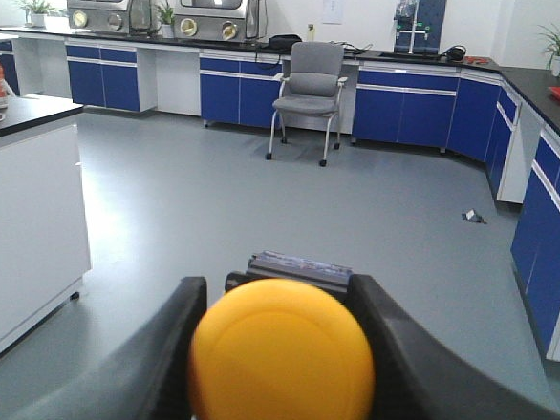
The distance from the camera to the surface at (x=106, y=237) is 2.4 m.
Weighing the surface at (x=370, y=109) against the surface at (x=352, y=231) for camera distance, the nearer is the surface at (x=352, y=231).
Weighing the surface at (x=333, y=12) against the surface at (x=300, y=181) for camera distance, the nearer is the surface at (x=300, y=181).
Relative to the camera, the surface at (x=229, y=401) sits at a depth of 0.1 m.
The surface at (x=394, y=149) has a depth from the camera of 4.1 m.
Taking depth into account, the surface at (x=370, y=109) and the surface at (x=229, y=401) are 4.1 m apart.
